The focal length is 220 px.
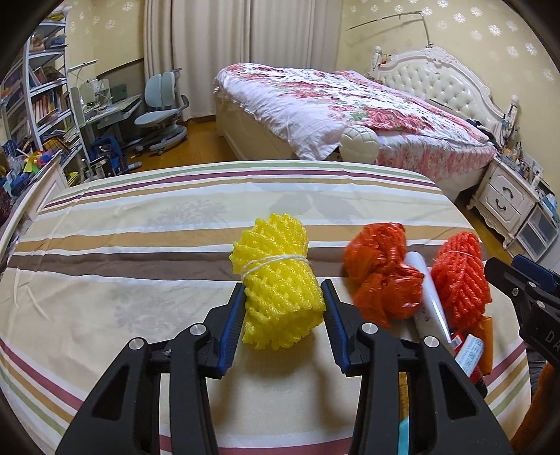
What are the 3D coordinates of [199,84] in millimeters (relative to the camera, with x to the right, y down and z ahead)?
(-961, -1734, 1883)

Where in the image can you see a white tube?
[432, 301]

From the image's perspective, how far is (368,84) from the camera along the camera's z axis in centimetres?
158.9

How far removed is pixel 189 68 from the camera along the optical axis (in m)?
1.676

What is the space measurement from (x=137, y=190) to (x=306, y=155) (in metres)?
0.368

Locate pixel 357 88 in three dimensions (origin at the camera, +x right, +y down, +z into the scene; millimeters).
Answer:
(478, -940, 1082)

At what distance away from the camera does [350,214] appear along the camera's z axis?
0.217 m

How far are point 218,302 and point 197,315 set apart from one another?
1.8 centimetres

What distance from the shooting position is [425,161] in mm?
615

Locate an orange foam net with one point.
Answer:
(460, 279)

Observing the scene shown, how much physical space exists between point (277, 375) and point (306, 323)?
46mm

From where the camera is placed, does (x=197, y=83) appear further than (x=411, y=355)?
Yes

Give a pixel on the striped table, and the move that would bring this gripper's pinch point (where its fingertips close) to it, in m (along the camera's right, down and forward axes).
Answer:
(140, 245), offset (-0.140, -0.025, 0.047)

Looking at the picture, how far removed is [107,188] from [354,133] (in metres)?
0.472

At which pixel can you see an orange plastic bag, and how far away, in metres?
(380, 272), 0.131 metres

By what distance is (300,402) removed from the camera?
10.0 centimetres

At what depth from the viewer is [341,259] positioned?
0.176 m

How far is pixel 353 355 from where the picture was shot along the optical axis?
2.58 inches

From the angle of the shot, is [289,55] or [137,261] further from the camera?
[289,55]

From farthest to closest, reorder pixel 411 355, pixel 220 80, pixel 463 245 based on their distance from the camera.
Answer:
1. pixel 220 80
2. pixel 463 245
3. pixel 411 355

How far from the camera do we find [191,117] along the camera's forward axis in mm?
2147
